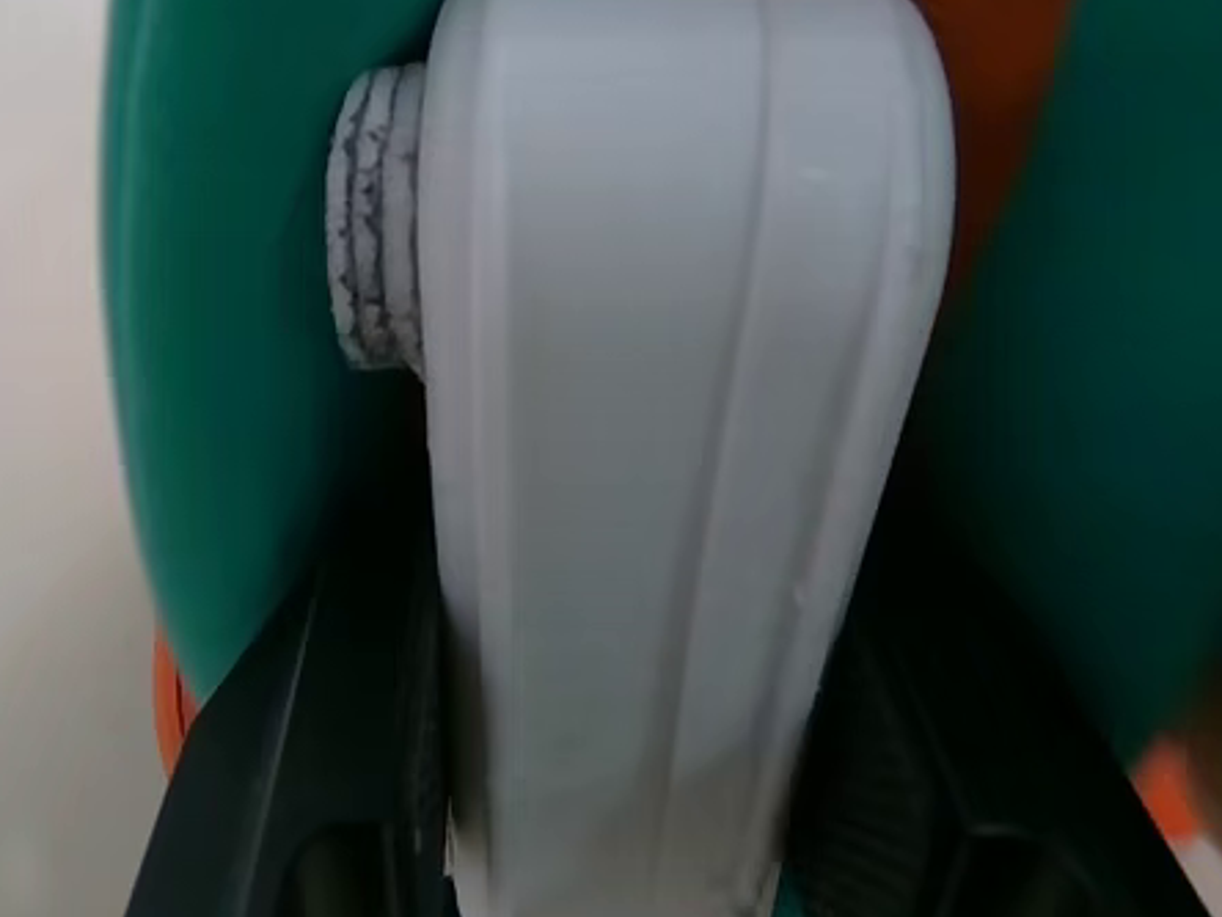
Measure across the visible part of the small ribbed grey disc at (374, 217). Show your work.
Real span ~ 1.7 cm
Opposite edges: (374, 72), (374, 370)
Span in the image = 370 - 72 = 298 px
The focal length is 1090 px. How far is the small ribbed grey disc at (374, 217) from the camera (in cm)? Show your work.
Depth = focal length * real span / span in the image = 1090 * 1.7 / 298 = 6.2 cm
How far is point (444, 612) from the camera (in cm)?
6.5
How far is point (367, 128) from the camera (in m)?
0.060
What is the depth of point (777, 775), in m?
0.068
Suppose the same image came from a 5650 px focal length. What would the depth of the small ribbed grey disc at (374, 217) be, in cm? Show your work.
Depth = focal length * real span / span in the image = 5650 * 1.7 / 298 = 32.2 cm
